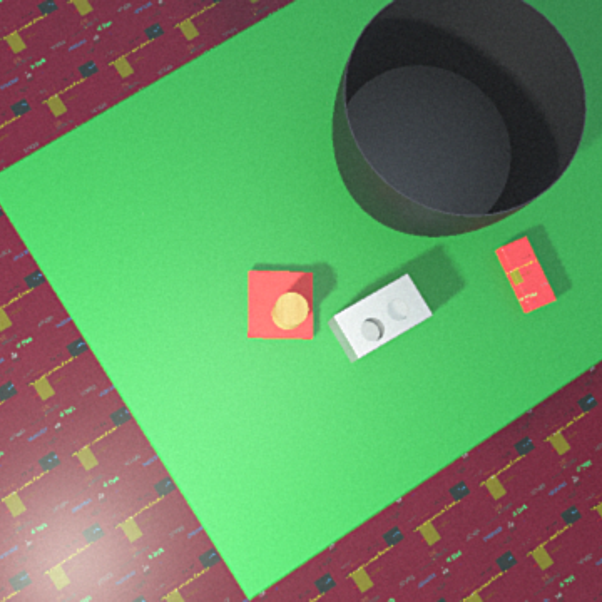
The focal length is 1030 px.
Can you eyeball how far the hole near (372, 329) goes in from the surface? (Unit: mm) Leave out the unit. 27
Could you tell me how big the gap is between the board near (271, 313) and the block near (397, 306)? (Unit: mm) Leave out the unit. 18
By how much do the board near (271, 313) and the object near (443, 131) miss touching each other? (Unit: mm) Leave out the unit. 93
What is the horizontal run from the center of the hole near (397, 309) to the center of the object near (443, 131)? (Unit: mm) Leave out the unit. 207
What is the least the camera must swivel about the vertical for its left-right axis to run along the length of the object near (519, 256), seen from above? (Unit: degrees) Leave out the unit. 66
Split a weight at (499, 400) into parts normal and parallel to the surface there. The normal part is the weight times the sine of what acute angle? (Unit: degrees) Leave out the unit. 90
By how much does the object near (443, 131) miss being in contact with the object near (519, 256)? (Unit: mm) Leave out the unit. 34
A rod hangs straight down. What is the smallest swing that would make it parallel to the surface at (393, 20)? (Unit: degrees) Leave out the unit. 3
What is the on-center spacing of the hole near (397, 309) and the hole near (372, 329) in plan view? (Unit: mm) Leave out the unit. 37
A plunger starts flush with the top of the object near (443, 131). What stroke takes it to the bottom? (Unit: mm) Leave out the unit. 168
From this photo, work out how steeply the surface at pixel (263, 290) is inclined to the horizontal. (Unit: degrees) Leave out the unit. 0
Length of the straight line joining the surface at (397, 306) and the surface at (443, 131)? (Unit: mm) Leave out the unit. 234
